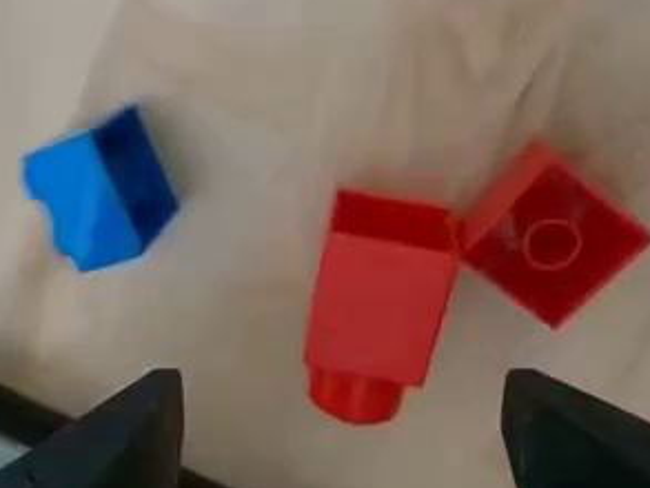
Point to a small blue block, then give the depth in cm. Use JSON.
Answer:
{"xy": [103, 189], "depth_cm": 16.8}

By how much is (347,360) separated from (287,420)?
0.189ft

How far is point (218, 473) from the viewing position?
241 millimetres

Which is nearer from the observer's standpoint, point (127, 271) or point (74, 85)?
point (74, 85)

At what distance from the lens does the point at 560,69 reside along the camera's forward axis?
178mm

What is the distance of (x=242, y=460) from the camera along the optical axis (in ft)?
0.78

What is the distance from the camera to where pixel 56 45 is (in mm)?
186

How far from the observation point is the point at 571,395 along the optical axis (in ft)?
0.31

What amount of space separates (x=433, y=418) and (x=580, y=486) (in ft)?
0.46

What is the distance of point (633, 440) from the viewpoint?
0.08 m

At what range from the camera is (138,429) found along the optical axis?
3.25 inches

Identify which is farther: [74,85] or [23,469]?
[74,85]

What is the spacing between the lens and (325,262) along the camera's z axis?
171mm

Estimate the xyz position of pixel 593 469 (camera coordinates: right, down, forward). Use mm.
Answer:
(30, 25, 81)

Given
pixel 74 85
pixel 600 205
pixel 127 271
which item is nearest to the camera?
pixel 600 205

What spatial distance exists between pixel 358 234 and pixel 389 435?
0.09 meters

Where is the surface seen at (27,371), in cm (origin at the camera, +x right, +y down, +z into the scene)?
(-10.0, 4.3, 23.1)

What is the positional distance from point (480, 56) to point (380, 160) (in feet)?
0.12
